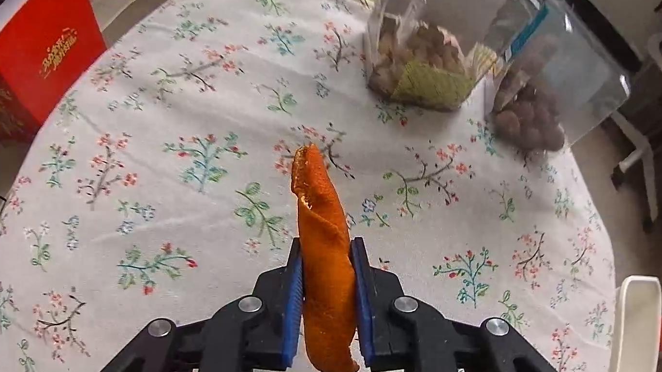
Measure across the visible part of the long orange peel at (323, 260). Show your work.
Physical size ≈ 1.6 cm
Opposite edges: (302, 262), (348, 258)
Apparent size = √((348 - 302)² + (262 - 258)²) = 46 px
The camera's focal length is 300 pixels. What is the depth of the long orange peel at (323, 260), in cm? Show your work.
Depth = focal length · physical size / apparent size = 300 · 1.6 / 46 = 10.4 cm
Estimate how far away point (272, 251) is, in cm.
17.0
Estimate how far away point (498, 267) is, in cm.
19.3
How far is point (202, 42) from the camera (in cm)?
22.9
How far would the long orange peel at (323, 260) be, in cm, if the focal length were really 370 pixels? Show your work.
Depth = focal length · physical size / apparent size = 370 · 1.6 / 46 = 12.9 cm
